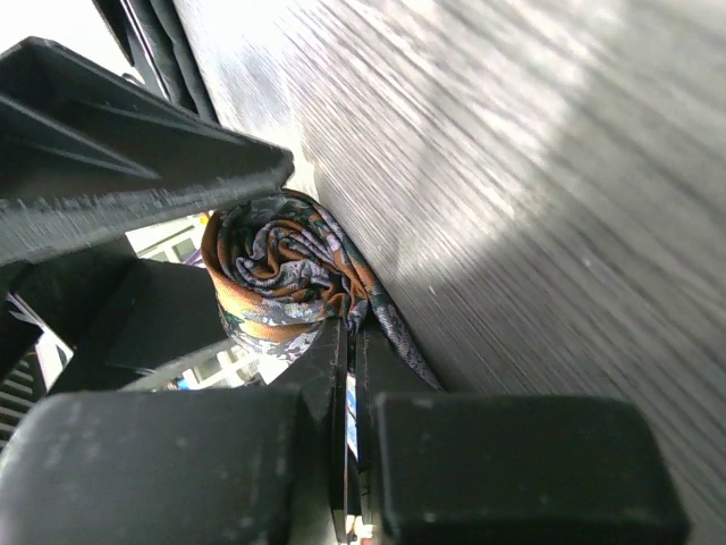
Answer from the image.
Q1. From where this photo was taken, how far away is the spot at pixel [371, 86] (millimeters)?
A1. 77 mm

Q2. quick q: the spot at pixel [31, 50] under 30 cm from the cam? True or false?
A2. true

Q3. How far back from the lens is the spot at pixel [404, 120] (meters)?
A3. 0.073 m

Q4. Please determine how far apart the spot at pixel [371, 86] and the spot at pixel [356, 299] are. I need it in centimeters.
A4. 6.8 cm

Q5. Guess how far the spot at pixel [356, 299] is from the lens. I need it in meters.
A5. 0.132 m

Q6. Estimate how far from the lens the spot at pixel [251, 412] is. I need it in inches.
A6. 1.3 in

